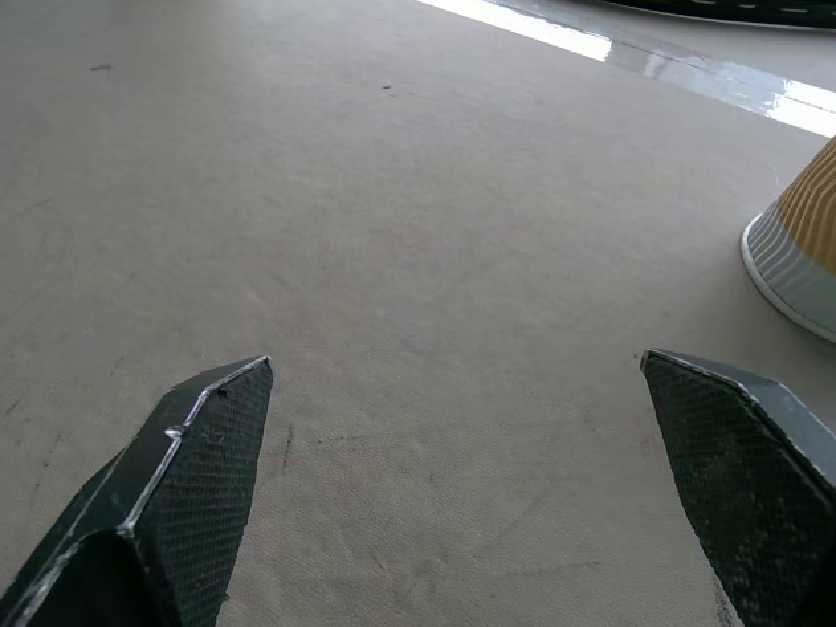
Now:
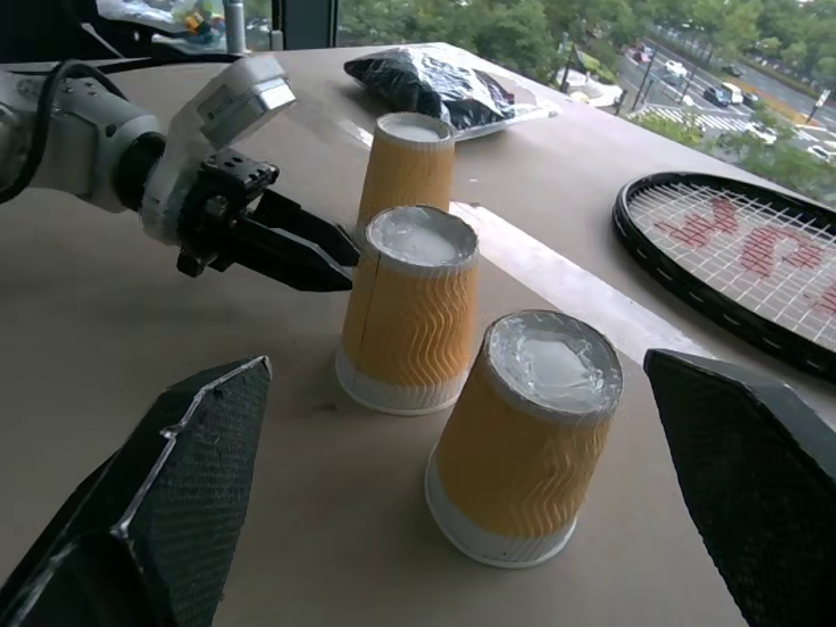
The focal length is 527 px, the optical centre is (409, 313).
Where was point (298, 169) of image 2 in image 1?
out of view
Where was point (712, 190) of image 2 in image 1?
out of view
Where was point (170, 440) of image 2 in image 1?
on the gripper
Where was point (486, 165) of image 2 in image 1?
out of view
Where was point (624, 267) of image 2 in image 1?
out of view
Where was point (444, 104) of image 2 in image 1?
out of view
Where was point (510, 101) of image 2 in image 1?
out of view
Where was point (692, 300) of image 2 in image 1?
out of view
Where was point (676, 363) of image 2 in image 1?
on the gripper
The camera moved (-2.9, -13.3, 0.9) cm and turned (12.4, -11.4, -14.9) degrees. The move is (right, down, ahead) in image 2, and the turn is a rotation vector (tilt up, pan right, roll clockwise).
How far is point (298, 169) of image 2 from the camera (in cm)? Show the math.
In image 1: out of view, so can't triangulate
Depth by eye ~ 43.6 cm
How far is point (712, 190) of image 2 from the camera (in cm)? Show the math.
In image 1: out of view, so can't triangulate
Depth by eye ~ 47.3 cm
